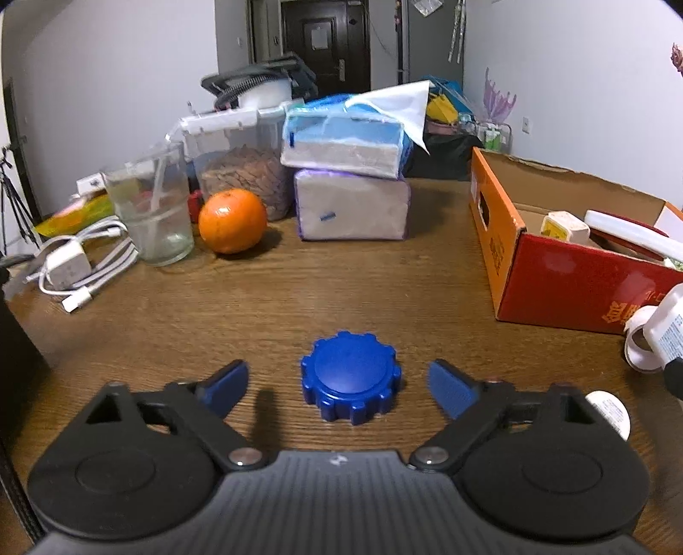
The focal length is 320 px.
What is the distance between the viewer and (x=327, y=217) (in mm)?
274

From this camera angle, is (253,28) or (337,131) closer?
(337,131)

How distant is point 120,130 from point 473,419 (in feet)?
10.096

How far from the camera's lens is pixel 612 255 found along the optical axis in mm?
143

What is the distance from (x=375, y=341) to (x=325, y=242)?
0.470 feet

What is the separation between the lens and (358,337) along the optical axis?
17.3cm

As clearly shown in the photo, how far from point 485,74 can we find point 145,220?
7.929 feet

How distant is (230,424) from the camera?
149mm

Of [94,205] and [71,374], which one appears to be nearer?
[71,374]

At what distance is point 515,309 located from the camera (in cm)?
19.0

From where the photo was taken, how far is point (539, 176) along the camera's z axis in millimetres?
320

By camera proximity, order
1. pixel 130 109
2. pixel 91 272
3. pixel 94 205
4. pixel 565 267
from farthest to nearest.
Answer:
1. pixel 130 109
2. pixel 94 205
3. pixel 91 272
4. pixel 565 267

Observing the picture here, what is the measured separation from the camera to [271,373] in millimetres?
175

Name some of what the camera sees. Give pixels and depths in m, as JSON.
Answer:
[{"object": "blue cap", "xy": [351, 381], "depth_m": 0.150}]

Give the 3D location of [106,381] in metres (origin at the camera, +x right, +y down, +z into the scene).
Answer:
(-0.156, 0.065, 0.164)

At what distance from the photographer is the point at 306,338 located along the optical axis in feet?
0.646

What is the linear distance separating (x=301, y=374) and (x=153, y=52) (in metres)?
2.795

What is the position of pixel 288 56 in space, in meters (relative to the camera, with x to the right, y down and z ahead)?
(-0.050, -0.223, 0.252)
